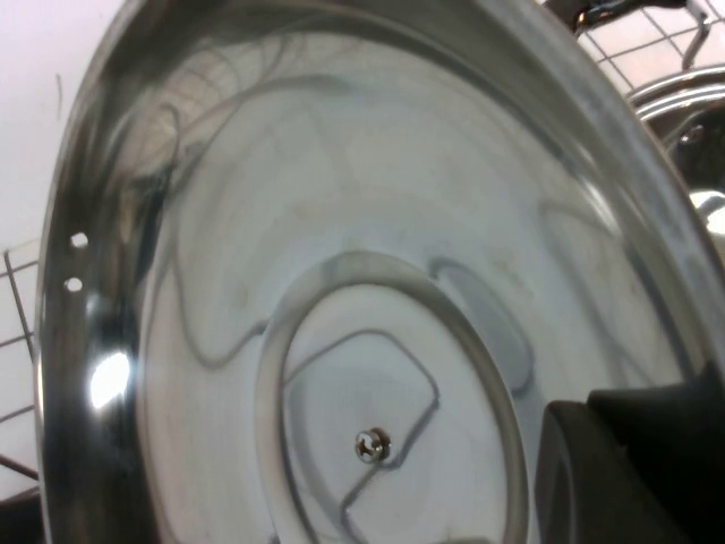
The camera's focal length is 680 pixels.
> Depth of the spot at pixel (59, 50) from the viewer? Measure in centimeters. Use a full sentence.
The distance from the camera to the spot at pixel (59, 50) is 33.9 centimeters.
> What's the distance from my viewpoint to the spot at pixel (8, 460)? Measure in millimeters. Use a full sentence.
From where the picture was taken, the spot at pixel (8, 460) is about 331 millimeters away.
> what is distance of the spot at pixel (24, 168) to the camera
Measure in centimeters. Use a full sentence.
The range from the camera to the spot at pixel (24, 168) is 38.5 centimeters.
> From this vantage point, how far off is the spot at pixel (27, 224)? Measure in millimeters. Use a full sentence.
The spot at pixel (27, 224) lies at roughly 414 millimeters from the camera.
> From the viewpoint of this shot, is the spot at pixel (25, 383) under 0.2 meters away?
Nope
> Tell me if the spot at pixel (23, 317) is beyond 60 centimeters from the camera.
Nope
